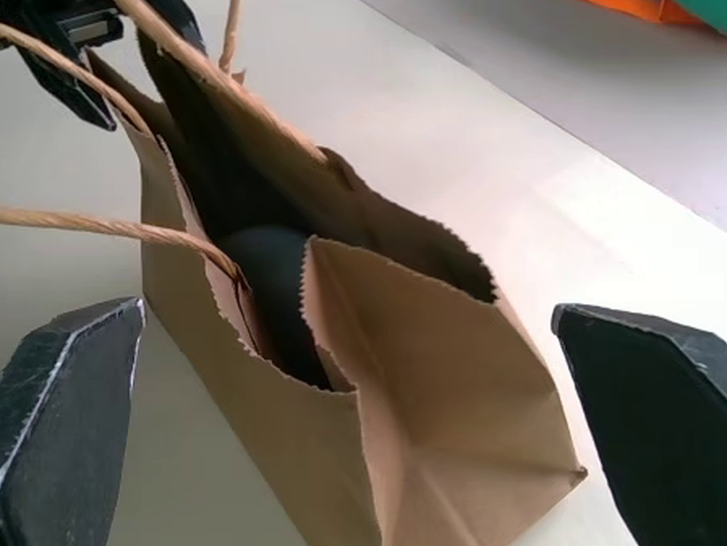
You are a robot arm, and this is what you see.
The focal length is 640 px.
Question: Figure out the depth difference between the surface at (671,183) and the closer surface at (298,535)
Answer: 122 mm.

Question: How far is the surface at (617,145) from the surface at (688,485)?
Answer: 345 mm.

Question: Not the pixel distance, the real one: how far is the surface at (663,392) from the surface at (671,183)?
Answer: 316 mm.

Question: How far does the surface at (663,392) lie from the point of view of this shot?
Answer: 81 mm.

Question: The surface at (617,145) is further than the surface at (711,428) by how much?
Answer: 314 mm.

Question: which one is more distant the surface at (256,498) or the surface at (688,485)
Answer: The surface at (256,498).

